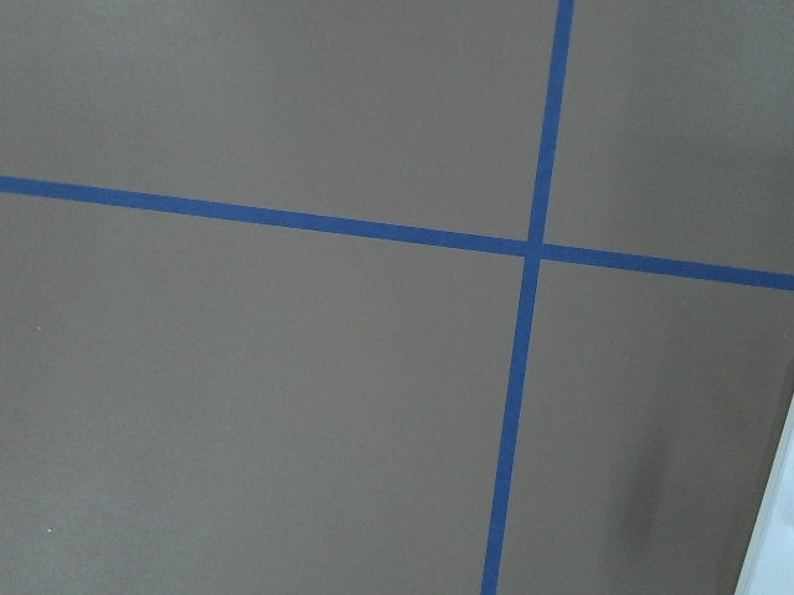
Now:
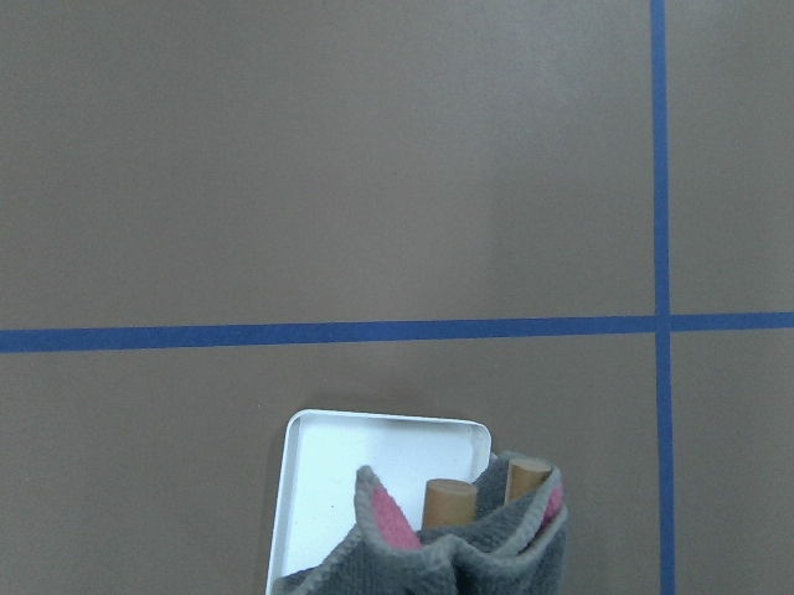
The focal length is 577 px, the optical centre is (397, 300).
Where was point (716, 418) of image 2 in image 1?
out of view
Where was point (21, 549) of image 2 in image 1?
[613, 404]
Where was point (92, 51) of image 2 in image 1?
[711, 61]
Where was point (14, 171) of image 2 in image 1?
[648, 144]
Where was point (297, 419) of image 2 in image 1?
out of view
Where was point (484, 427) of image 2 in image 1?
out of view
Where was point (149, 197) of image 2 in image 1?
[733, 171]
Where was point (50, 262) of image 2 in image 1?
[661, 210]
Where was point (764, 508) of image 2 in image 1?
out of view
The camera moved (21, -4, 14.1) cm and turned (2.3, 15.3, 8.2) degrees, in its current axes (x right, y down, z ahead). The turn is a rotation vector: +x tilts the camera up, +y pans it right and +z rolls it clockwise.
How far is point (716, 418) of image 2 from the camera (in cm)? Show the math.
Same point in image 1: out of view, so can't triangulate
Depth by eye ~ 35.0 cm
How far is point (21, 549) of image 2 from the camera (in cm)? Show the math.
Same point in image 1: (613, 404)
Lens distortion: small
With the camera's turn undone = (613, 404) rotated by (-2.3, -15.3, -8.2) degrees = (464, 401)
Shift in x = 464 - 21 = 443 px
Pixels from centre = 464 - 397 = 67 px
Depth = (focal length * move right - pixels from centre * move ahead) / shift = (577 * 21 - 67 * 14.1) / 443 = (12117 - 944.7) / 443 = 11172.3 / 443 = 25.2 cm
